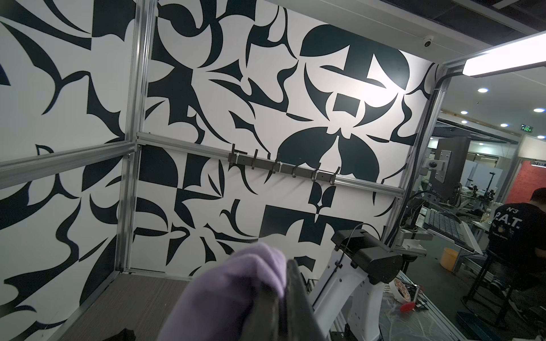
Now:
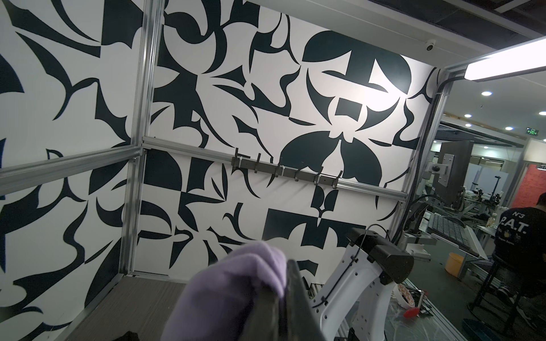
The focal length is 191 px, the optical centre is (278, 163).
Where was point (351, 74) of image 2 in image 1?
[350, 69]
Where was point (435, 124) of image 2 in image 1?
[432, 120]
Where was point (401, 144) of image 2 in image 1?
[399, 140]
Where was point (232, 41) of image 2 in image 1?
[228, 34]
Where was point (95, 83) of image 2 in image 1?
[87, 76]
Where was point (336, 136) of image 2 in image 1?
[334, 132]
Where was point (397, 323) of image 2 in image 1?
[394, 317]
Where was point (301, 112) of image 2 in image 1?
[299, 107]
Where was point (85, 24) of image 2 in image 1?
[74, 14]
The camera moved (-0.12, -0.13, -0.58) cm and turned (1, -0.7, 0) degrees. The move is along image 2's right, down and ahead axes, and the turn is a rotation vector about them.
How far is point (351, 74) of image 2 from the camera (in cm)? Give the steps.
Match in image 1: (350, 69)
Lens distortion: small, but non-square pixels can throw off triangulation
Depth by eye ≈ 69.2 cm
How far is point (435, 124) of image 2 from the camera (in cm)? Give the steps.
Match in image 1: (432, 120)
Lens distortion: small
With the camera's turn undone = (432, 120) rotated by (-1, 0.7, 0) degrees = (435, 123)
Parallax in y = 123 - 124 = -1 px, too small to triangulate
Depth by eye ≈ 73.2 cm
